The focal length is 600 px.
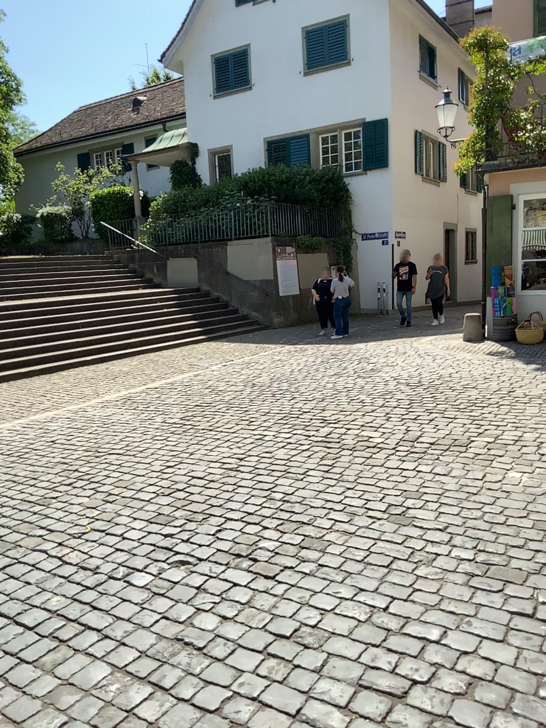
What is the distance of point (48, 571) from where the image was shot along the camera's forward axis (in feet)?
10.8

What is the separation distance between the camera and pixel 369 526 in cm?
358

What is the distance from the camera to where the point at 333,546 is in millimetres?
3393

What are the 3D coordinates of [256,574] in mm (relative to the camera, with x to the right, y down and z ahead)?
(-95, 1108, 3148)

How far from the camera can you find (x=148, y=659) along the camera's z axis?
255 cm

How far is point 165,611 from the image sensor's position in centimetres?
287

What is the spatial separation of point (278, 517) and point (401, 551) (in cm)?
84

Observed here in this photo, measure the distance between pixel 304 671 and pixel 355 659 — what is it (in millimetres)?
213

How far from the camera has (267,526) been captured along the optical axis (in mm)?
3656

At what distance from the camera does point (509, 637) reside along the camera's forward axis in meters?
2.48

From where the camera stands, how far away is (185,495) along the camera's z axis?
4.22 m

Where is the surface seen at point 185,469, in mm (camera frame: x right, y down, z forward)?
(-702, 844, 4750)

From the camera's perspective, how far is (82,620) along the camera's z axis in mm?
2867

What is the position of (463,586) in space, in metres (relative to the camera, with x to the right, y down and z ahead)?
(0.90, 1.07, 2.88)

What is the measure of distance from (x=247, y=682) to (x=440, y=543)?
1.42m
